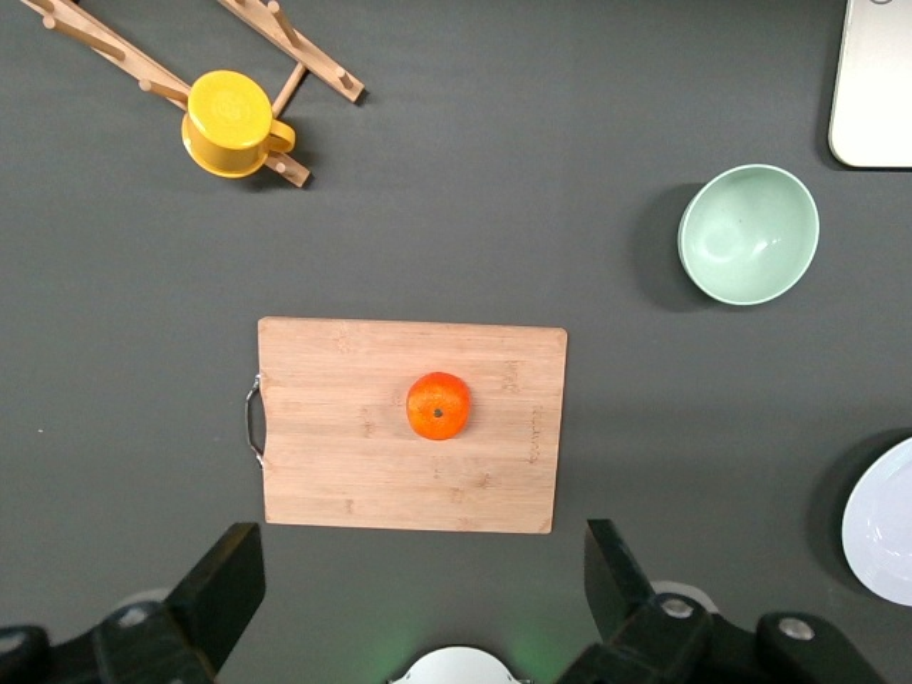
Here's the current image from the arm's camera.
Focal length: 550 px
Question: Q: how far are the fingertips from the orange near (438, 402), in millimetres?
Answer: 385

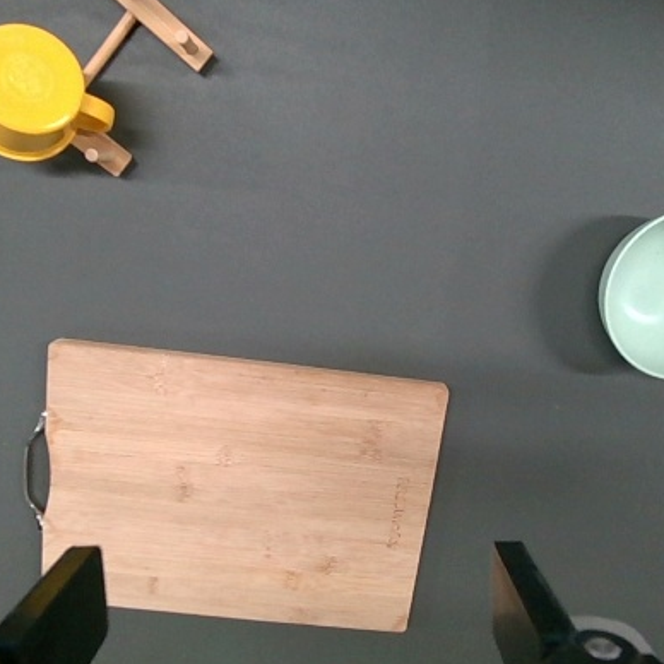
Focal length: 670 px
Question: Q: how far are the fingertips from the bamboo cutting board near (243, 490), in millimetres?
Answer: 420

